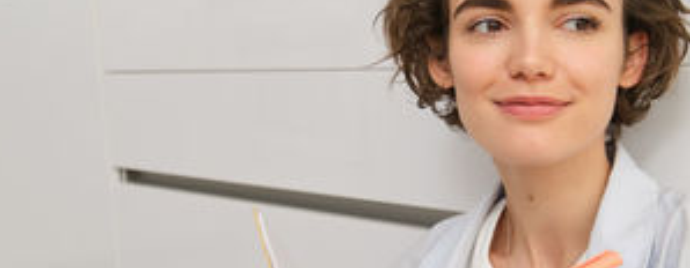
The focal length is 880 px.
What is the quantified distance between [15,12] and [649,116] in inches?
52.8

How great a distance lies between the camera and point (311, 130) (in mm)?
1180

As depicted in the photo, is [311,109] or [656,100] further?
[311,109]

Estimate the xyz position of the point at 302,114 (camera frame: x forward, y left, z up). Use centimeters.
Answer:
(119, 6, 3)

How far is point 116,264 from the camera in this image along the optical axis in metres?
1.62

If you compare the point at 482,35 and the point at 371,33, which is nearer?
the point at 482,35

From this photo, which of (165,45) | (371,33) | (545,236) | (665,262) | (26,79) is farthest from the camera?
(26,79)

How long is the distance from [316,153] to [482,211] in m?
0.42

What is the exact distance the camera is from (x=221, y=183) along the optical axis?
1.43 meters

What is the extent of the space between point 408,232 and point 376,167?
0.30 ft

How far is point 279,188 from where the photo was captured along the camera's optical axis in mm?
1287

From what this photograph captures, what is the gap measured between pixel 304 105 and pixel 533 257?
20.1 inches

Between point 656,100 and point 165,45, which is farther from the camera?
point 165,45

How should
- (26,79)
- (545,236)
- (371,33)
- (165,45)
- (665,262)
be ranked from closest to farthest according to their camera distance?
(665,262), (545,236), (371,33), (165,45), (26,79)

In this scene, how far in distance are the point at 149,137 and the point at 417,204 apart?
24.2 inches

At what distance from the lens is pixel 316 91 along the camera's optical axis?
3.82ft

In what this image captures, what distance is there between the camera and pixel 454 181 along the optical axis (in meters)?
1.00

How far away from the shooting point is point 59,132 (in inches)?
67.8

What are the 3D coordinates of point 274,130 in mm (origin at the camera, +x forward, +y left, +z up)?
(1245, 98, 5)

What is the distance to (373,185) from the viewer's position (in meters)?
1.11

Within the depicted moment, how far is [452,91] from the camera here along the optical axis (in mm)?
821

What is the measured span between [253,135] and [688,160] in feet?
2.17

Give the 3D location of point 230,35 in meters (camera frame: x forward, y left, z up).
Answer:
(1.28, 0.16, 0.14)
